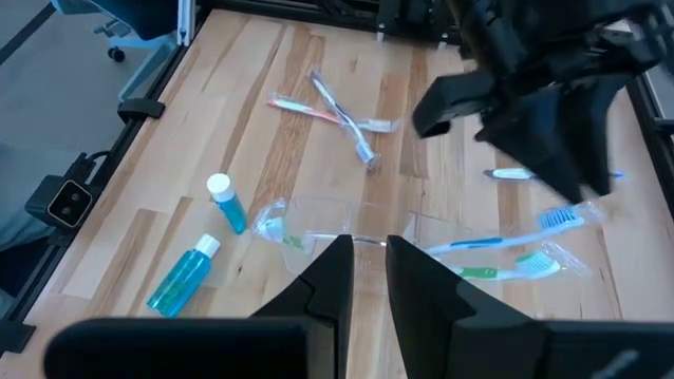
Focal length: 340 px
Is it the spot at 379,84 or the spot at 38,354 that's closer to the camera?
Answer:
spot at 38,354
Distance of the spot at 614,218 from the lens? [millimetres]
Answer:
437
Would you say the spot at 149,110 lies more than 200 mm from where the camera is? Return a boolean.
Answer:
true
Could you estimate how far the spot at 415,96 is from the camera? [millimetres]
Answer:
527
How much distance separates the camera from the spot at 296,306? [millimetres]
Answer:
62
